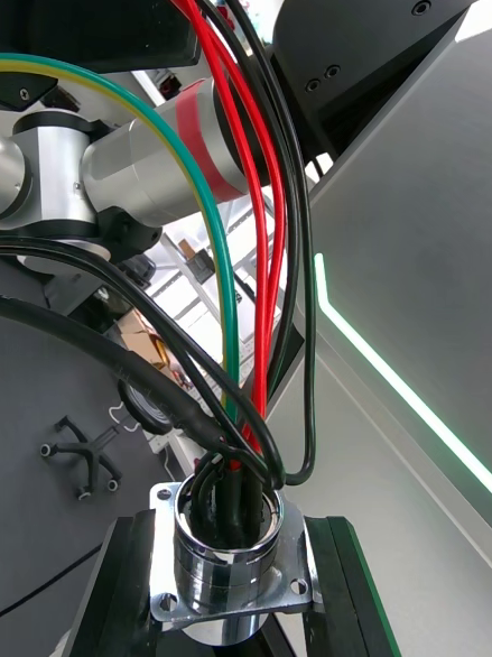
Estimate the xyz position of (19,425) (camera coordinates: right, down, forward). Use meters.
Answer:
(-0.903, 0.388, 1.734)

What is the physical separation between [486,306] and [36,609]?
146.9 cm

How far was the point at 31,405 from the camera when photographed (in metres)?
1.883

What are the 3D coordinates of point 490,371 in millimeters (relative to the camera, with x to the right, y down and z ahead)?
(71, 13, 127)

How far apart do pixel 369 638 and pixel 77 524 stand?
5.758ft

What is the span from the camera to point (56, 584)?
1.293m

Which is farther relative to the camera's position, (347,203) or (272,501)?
(347,203)

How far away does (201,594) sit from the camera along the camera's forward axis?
0.090m

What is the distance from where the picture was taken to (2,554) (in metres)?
1.269

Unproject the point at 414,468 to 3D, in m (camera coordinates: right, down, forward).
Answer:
(0.055, 0.046, 0.144)

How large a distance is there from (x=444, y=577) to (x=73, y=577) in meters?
1.528

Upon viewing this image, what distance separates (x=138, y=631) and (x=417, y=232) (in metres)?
0.137

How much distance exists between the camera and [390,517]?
155 millimetres

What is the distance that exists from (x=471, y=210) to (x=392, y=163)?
0.035 metres

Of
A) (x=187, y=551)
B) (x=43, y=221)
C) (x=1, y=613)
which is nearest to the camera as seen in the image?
(x=187, y=551)

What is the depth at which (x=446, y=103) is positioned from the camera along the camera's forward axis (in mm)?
151

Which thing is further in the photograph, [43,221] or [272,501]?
[43,221]

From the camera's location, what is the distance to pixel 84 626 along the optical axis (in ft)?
0.253

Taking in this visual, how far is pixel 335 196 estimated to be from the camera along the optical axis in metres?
0.169

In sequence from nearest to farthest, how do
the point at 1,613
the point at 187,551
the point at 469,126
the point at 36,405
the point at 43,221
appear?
the point at 187,551 < the point at 469,126 < the point at 43,221 < the point at 1,613 < the point at 36,405

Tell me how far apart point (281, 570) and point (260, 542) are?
1.2 cm

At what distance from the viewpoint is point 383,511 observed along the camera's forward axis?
0.515ft
